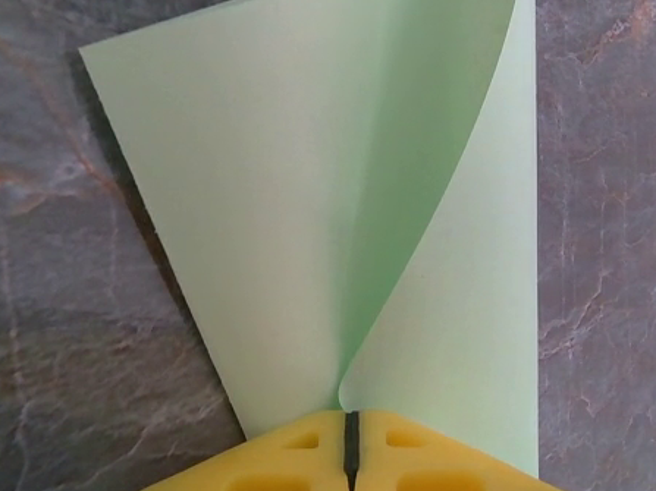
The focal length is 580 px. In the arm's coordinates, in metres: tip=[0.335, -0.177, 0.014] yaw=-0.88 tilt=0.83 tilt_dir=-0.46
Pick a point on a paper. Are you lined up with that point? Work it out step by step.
Paper: at (326, 131)
Spot straight below the gripper: (335, 432)
Gap right in the picture ≈ -0.002 m
Gap up in the picture ≈ 0.050 m
Picture right, in the arm's axes = (cos(yaw), sin(yaw)) = (cos(-0.88), sin(-0.88)) = (0.637, -0.771)
Picture up, in the arm's axes = (-sin(yaw), cos(yaw)) = (0.771, 0.637)
Move = gap right × picture right + gap up × picture up = -0.002 × (0.637, -0.771) + 0.050 × (0.771, 0.637) = (0.037, 0.033) m
Goal = tip + move = (0.335, -0.177) + (0.037, 0.033) = (0.372, -0.144) m
Length of the move = √(0.037² + 0.033²) = 0.050 m
Lined up (within 0.02 m)? 0.050 ≥ 0.02, so no
